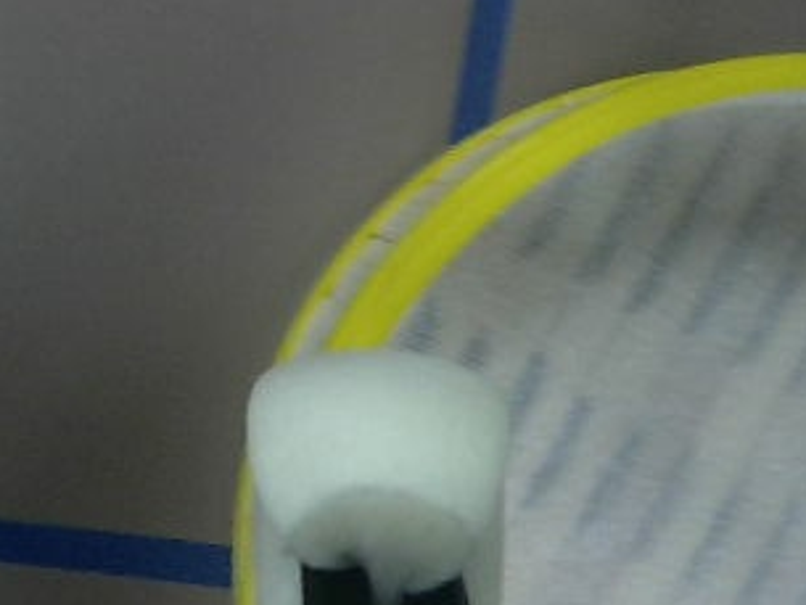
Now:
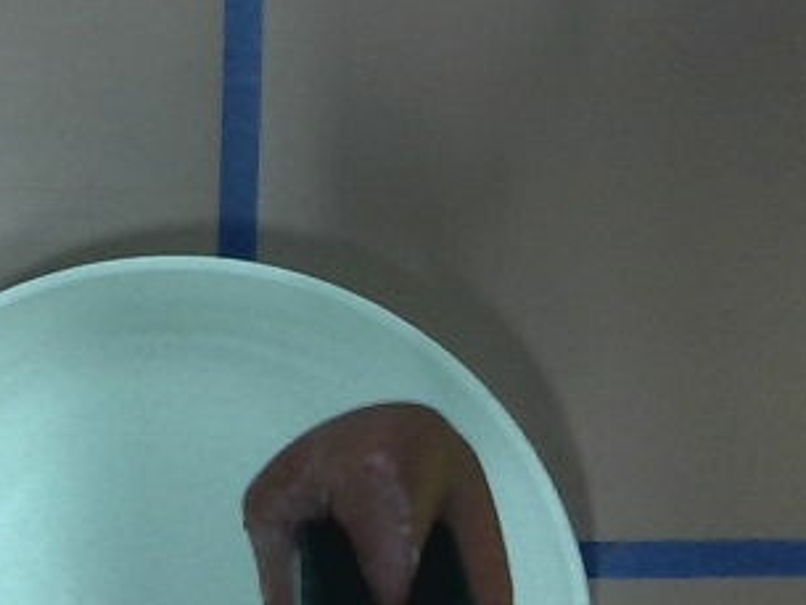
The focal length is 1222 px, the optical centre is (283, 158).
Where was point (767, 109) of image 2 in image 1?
[33, 41]
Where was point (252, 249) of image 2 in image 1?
out of view
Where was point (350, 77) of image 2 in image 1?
out of view
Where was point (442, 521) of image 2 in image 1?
on the gripper
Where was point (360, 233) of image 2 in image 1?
out of view
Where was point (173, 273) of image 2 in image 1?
out of view
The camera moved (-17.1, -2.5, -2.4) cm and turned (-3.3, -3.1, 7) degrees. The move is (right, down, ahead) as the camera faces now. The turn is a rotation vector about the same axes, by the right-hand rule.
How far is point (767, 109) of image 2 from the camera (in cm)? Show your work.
In image 1: (33, 41)
Lens distortion: small
With the camera's turn undone = (33, 41) rotated by (3.3, 3.1, -7) degrees = (83, -2)
Shift in x = 83 - 767 = -684 px
Pixels from centre = 83 - 283 = -200 px
Depth = (focal length * move right - pixels from centre * move ahead) / shift = (1222 * (-17.1) - (-200) * (-2.4)) / (-684) = (-20896.2 - 480) / (-684) = -21376.2 / (-684) = 31.3 cm
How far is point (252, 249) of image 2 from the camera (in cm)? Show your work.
In image 1: out of view, so can't triangulate
Depth by eye: about 31.0 cm
